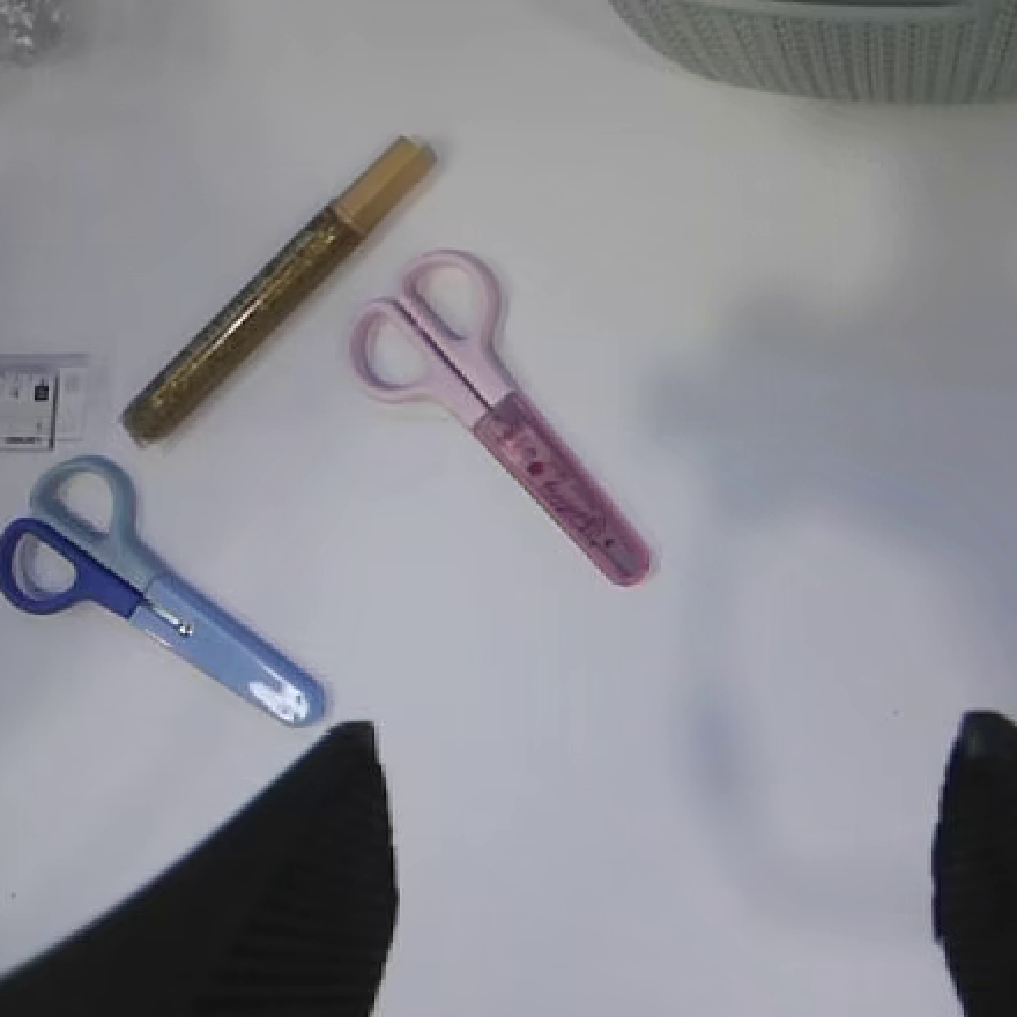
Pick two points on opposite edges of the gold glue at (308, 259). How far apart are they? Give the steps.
True size ≈ 13.1 cm
Edge pixels: (133, 435), (424, 144)
Size in the image = sqrt((424 - 133)^2 + (435 - 144)^2) = 412 px
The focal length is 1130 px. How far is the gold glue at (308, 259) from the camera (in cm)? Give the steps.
Depth = focal length * true size / size in the image = 1130 * 13.1 / 412 = 35.9 cm
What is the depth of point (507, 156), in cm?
35.8
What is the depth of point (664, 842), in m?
0.33
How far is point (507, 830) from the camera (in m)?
0.34
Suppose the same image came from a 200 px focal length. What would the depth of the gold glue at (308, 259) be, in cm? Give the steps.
Depth = focal length * true size / size in the image = 200 * 13.1 / 412 = 6.4 cm
